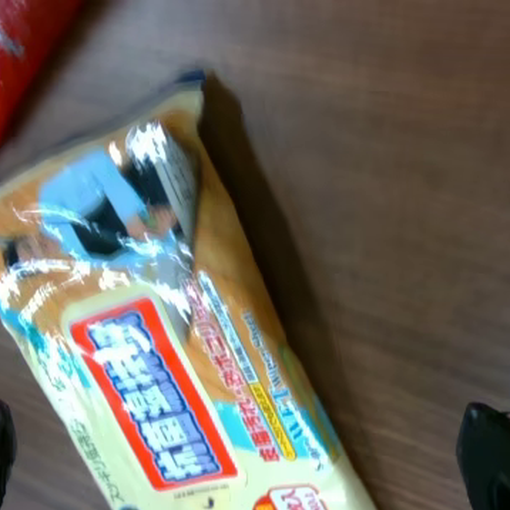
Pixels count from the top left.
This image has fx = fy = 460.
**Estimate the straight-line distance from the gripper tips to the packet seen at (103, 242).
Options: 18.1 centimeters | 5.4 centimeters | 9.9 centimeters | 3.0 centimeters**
9.9 centimeters

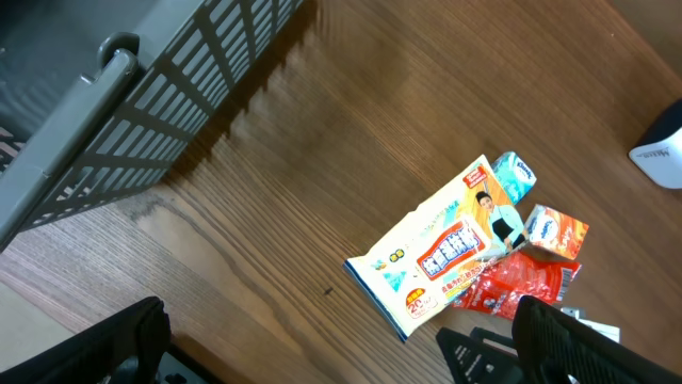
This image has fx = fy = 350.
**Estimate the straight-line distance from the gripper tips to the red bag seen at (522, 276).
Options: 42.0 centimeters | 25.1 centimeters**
42.0 centimeters

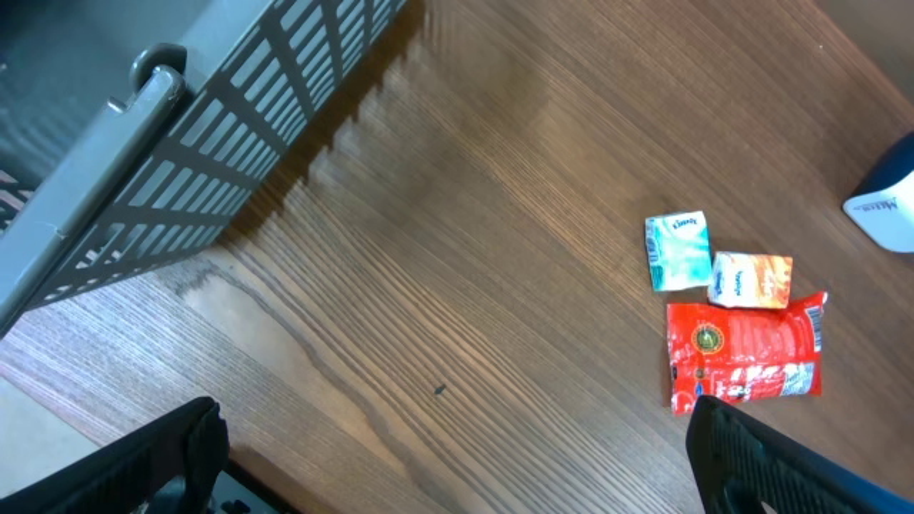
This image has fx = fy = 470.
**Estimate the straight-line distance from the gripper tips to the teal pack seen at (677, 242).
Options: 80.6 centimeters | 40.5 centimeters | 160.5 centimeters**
40.5 centimeters

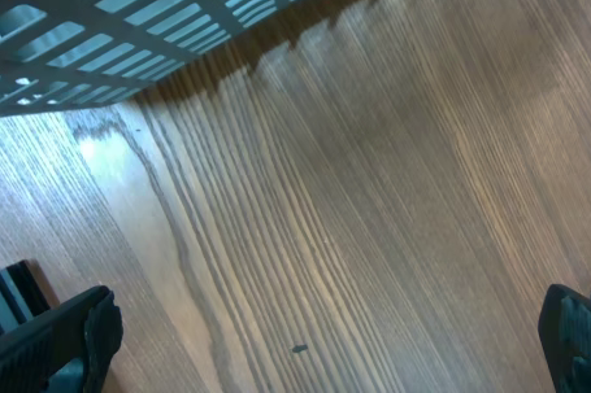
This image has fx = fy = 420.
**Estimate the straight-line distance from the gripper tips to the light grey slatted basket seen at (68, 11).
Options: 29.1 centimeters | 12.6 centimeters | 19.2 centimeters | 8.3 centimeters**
12.6 centimeters

